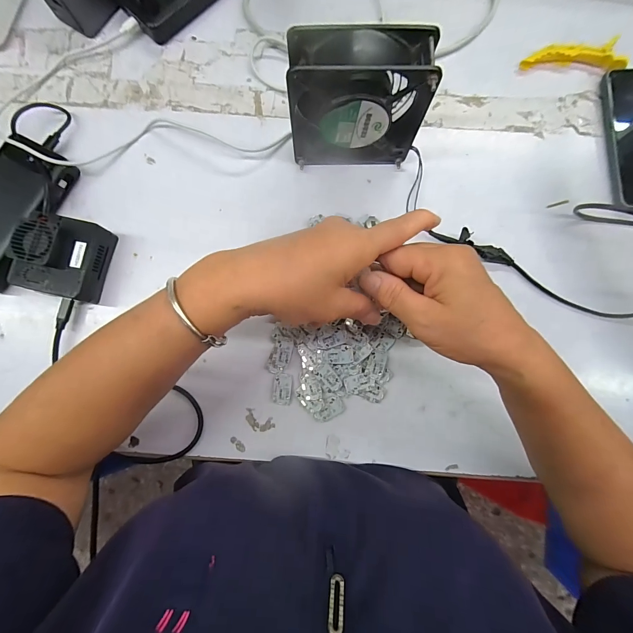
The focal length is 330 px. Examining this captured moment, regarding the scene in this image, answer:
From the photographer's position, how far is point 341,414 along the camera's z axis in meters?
0.33

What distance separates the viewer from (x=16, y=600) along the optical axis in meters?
0.15

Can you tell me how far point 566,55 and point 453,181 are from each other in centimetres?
19.1

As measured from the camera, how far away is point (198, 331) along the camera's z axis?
205mm

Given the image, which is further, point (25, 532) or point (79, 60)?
point (79, 60)

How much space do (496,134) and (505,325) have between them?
27.8cm

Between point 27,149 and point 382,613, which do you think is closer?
point 382,613

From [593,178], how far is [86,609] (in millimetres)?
544

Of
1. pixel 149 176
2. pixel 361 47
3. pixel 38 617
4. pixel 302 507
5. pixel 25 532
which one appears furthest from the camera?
pixel 149 176

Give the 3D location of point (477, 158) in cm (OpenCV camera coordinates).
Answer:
(17.9, -17.5, 36.2)

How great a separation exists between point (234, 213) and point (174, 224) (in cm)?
6.6

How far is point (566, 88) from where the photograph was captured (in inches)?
14.60

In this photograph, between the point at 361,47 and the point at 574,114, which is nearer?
the point at 361,47

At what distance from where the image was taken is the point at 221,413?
33.0cm

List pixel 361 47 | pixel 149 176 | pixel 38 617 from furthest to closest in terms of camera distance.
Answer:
pixel 149 176, pixel 361 47, pixel 38 617

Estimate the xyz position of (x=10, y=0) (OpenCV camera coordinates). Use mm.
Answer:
(-355, -366, 378)

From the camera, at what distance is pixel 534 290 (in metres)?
0.35

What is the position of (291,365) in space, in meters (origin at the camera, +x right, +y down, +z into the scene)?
(-0.025, 0.049, 0.328)

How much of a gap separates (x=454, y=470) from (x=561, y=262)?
0.25 metres

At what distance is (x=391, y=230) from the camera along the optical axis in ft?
0.72

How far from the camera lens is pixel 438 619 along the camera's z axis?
17.1 cm

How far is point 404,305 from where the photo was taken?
221 mm

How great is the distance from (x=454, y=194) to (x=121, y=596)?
415 millimetres
